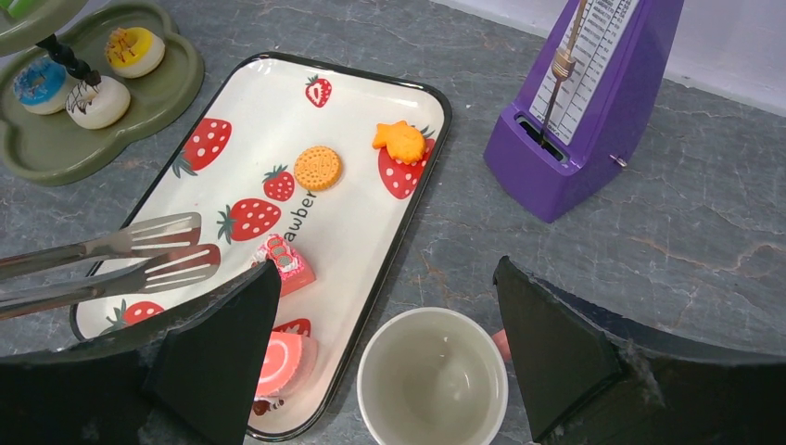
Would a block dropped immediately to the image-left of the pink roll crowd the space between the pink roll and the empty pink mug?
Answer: No
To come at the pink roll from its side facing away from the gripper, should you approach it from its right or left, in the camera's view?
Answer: Left
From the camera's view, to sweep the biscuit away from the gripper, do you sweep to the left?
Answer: Yes
